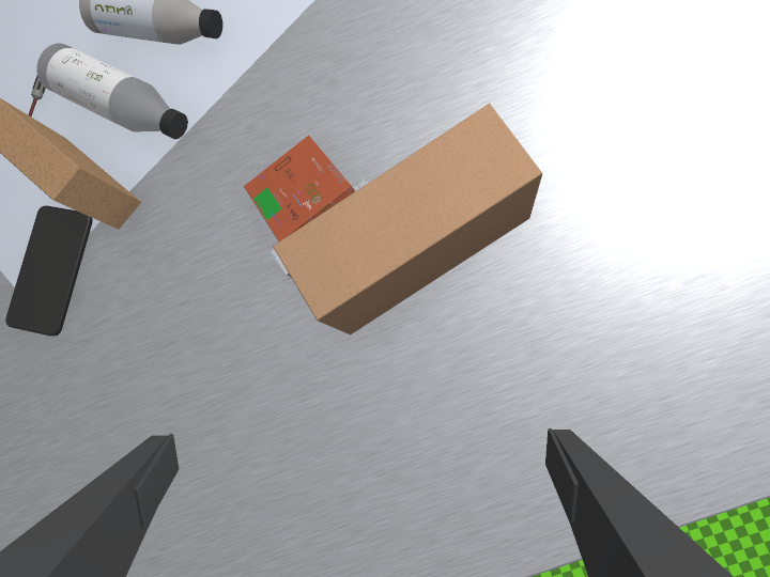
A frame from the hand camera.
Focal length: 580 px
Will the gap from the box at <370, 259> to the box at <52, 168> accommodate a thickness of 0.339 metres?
nope
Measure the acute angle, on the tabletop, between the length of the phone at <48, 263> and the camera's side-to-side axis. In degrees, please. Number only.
78
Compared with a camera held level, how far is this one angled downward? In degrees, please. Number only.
76
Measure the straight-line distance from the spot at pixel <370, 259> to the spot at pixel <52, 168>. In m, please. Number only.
0.337
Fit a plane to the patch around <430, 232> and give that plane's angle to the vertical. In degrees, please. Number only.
90
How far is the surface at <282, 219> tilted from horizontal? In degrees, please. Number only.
23
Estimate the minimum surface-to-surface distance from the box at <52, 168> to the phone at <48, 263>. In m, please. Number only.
0.009
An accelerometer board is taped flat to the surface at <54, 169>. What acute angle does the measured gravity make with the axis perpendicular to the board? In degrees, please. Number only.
0
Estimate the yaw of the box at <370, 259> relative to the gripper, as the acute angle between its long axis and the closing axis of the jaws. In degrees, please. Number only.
31
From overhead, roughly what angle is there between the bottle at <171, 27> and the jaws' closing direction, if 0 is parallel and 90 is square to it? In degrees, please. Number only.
15
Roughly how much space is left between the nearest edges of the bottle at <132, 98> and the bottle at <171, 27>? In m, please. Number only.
0.030
